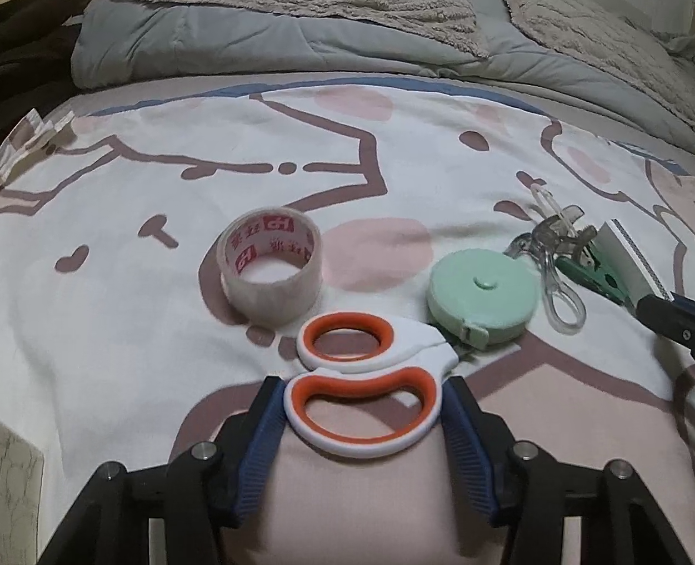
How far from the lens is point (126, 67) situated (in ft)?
1.334

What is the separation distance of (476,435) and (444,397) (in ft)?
0.098

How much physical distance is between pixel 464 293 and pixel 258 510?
0.374 feet

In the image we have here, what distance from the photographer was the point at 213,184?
0.655ft

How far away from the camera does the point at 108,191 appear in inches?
7.88

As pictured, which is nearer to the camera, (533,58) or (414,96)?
(414,96)

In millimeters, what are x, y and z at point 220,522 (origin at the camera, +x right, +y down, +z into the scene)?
(-30, 54, 60)

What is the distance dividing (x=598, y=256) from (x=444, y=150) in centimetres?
13.0

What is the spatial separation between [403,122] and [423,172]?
0.064 metres

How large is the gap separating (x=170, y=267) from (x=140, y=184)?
3.80 inches

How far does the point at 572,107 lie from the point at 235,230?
0.693 meters

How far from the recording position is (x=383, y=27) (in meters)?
0.448

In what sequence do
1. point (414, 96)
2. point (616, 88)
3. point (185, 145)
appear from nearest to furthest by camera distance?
point (185, 145)
point (414, 96)
point (616, 88)

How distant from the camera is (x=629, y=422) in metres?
0.101

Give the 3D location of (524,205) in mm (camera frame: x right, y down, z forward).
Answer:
(115, -52, 199)

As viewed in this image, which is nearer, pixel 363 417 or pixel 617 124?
pixel 363 417

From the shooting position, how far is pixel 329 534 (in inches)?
3.28

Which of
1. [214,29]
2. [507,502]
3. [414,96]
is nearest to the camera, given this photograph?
[507,502]

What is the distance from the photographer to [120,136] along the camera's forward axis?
24.5 cm

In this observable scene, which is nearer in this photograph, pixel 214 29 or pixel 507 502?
pixel 507 502

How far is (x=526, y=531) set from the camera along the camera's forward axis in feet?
0.150

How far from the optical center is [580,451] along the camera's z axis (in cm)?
9.7

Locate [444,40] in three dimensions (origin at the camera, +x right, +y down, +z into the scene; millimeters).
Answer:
(159, -413, 457)
